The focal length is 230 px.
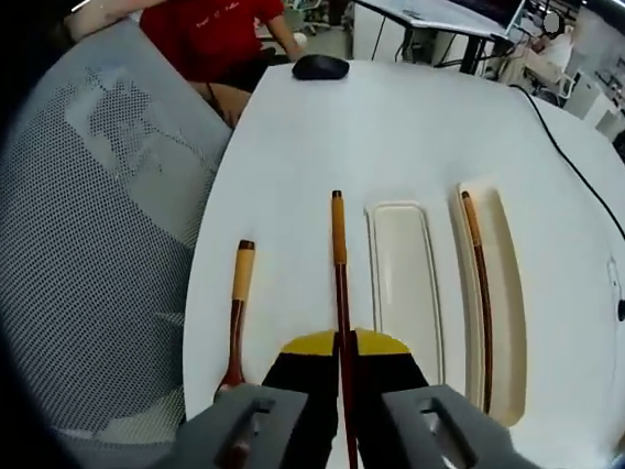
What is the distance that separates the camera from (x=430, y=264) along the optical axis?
0.183m

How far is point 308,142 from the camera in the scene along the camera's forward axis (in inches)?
10.34

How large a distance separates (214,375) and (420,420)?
0.181m

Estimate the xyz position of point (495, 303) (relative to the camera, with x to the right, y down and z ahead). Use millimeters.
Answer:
(160, 64, 153)

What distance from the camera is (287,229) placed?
21.5cm

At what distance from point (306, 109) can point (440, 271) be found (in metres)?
0.267

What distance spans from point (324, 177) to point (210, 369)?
0.216 m

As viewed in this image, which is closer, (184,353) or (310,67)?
(184,353)

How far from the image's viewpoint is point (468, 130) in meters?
0.250

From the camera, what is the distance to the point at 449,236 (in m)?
0.192

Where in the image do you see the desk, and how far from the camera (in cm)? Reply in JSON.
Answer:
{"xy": [416, 134], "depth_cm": 25.1}

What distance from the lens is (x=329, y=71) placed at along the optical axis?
314 millimetres

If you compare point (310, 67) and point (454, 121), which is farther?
point (310, 67)

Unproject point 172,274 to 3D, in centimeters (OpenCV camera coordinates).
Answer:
(-15.0, 4.3, 21.4)

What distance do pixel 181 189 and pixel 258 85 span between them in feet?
0.818

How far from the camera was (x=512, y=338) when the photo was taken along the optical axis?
13.2 centimetres

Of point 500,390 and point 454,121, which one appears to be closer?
point 500,390

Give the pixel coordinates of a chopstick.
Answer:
[337, 258]

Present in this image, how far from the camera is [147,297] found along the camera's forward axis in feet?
0.594
